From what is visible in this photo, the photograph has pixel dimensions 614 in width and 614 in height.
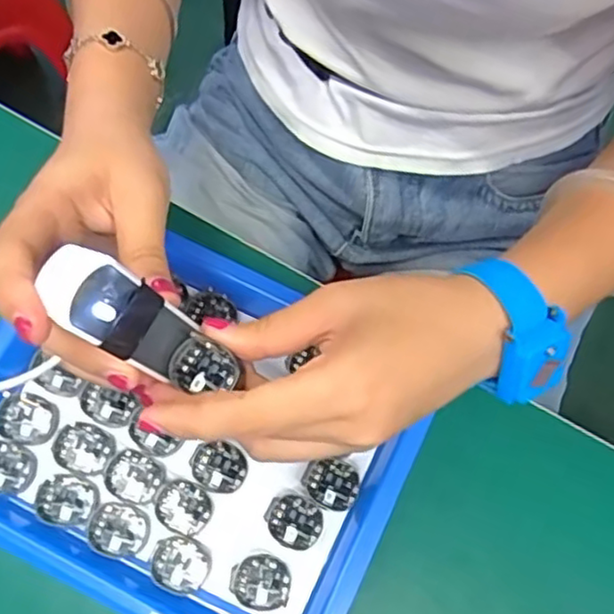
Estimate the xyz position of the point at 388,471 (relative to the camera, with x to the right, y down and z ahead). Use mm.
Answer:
(40, 81, 329)

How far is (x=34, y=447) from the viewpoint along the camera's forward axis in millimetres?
339

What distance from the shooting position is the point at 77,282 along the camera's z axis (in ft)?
0.717

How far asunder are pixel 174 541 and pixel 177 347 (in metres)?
0.110

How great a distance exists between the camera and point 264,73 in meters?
0.462

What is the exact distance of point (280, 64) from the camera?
44.9cm

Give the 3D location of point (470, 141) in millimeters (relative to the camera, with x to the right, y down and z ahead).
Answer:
(101, -102, 416)

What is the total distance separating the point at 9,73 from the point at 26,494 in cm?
107.6

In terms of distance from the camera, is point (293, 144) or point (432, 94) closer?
point (432, 94)

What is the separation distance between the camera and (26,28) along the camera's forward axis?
2.763 ft

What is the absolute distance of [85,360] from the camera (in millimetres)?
247

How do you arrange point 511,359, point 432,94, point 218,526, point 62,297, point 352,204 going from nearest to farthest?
point 62,297 → point 511,359 → point 218,526 → point 432,94 → point 352,204

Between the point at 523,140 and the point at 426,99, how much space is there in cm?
7.5

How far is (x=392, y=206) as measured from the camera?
44.2 centimetres

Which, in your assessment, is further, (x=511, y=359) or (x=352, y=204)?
(x=352, y=204)

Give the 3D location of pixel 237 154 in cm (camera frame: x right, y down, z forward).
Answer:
(-5.1, -11.2, 49.9)

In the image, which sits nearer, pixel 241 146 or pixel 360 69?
pixel 360 69

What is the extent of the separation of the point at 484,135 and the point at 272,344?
0.745ft

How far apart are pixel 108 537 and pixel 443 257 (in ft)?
0.980

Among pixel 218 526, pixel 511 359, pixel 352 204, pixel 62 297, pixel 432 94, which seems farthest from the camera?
pixel 352 204

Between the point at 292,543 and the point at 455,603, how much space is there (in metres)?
0.089

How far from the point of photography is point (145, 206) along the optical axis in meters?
0.280

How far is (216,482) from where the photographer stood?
1.102ft
